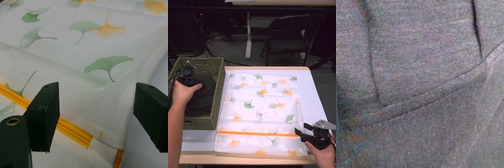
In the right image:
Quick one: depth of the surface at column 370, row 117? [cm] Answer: 11.7 centimeters
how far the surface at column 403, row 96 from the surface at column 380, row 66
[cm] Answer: 1.6 centimeters
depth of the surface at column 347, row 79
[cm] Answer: 11.2 centimeters
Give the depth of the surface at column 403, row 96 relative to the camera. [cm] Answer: 11.7 centimeters
